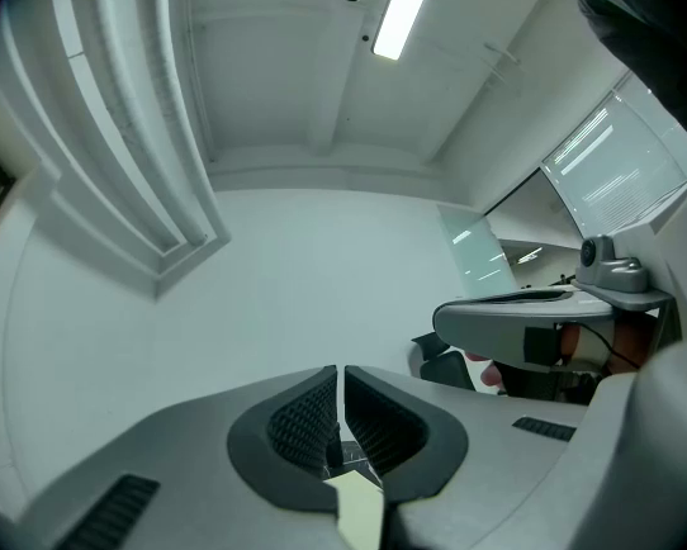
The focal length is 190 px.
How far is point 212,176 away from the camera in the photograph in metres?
1.687

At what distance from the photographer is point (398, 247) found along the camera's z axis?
65.27 inches

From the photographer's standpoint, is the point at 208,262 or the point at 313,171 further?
the point at 313,171

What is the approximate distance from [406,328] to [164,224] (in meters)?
1.905

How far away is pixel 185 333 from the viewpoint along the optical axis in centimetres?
99.6

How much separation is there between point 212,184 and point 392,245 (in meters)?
1.920

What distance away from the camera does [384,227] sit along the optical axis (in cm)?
171.7

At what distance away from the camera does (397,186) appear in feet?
7.394

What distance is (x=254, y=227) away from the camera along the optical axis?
1.419m

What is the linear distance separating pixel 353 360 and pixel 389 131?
286.7 cm

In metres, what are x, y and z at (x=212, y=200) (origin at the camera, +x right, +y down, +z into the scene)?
(-0.768, -0.438, 0.950)

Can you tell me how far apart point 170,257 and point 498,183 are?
325.1 cm

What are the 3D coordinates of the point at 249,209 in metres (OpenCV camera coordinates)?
(-0.800, -0.557, 1.479)

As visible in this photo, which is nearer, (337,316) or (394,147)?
(337,316)

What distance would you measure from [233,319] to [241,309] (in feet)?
0.270

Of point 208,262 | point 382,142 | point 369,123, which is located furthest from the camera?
point 382,142

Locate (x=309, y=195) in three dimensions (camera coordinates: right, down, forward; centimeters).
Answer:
(-31.0, -73.8, 168.7)

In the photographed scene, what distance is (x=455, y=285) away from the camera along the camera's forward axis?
1653mm

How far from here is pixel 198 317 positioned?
1.060m

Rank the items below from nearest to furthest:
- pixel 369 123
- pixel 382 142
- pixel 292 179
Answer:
1. pixel 292 179
2. pixel 369 123
3. pixel 382 142

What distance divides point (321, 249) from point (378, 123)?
6.756 feet

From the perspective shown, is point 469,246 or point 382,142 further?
point 382,142

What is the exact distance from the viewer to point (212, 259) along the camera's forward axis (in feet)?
4.076
